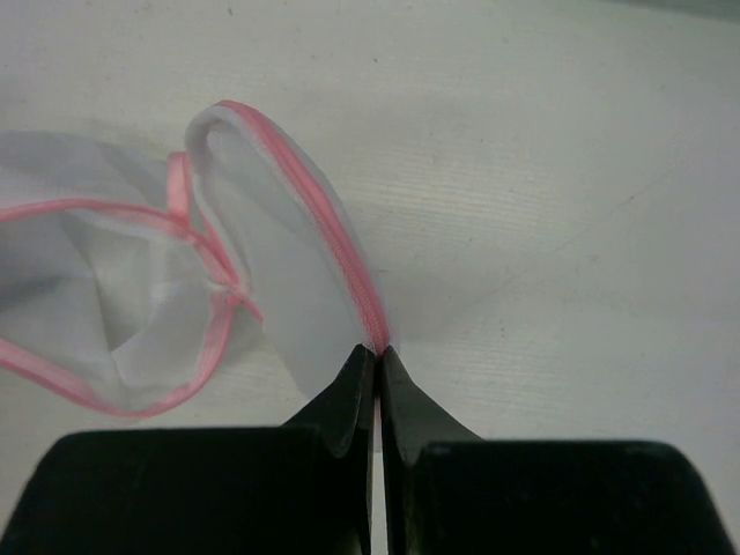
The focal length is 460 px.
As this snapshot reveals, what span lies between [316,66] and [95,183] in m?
0.170

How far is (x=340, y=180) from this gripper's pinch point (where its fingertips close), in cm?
19.7

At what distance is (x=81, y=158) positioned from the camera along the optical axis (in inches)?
12.27

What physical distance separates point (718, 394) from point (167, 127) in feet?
1.455

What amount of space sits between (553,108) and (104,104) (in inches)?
12.54

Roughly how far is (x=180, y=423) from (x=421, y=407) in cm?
31.1

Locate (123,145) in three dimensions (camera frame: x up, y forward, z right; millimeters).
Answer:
(101, 326, -185)

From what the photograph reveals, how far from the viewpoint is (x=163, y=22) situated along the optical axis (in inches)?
12.49

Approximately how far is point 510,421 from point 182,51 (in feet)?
1.165

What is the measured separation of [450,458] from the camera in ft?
0.109

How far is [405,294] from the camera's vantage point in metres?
0.328

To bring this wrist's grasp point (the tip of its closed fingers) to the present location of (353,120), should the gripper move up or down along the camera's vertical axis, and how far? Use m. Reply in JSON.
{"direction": "up", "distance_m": 0.133}

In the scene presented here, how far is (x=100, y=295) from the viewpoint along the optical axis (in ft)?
1.081

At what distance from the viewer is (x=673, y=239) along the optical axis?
0.318 meters

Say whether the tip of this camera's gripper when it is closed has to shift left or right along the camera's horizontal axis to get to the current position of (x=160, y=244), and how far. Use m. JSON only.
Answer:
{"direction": "left", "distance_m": 0.146}

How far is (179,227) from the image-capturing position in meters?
0.301

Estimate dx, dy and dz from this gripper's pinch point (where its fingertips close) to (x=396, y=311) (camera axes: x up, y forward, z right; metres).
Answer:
(-0.001, 0.180, 0.013)

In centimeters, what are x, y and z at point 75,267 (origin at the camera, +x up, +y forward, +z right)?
(1.2, 32.4, -21.9)

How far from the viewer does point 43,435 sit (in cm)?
35.1

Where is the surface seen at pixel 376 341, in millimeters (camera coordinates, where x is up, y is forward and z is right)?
(-18, 142, -1)

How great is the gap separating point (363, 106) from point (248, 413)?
23.9cm

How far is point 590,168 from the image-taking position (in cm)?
31.5
